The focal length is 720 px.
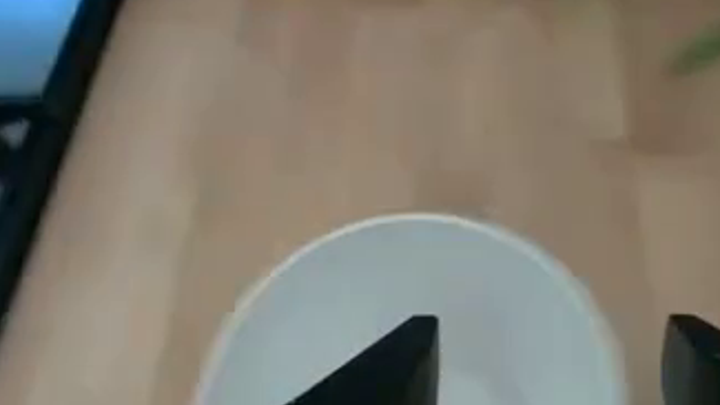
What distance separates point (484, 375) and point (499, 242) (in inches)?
2.45

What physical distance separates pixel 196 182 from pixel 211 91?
0.080 metres

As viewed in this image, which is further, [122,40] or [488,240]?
[122,40]

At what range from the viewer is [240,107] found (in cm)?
53.3

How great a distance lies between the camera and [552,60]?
49.3cm

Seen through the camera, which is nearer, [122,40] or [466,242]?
[466,242]

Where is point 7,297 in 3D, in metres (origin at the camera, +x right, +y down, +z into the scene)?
(-0.211, 0.059, 0.480)

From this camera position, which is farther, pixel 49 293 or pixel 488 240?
pixel 49 293

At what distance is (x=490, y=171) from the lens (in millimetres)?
452

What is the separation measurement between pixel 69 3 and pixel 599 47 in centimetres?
198.4

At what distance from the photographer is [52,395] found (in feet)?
1.438

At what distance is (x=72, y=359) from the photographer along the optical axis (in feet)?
1.471

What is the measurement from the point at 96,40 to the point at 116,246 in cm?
19.3

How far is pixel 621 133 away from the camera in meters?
0.446

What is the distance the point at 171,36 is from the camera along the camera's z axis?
23.28 inches

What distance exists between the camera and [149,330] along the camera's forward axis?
1.466 feet

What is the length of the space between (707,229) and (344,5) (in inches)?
12.77

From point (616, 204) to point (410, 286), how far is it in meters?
0.181

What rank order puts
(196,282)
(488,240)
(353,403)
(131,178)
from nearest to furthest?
1. (353,403)
2. (488,240)
3. (196,282)
4. (131,178)

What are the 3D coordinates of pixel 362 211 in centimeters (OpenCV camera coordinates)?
(0.3, 0.6, 45.9)

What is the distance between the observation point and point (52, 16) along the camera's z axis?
2152 millimetres

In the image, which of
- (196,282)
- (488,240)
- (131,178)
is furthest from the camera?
(131,178)

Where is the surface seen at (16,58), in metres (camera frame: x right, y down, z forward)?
(-0.885, -0.377, 2.080)
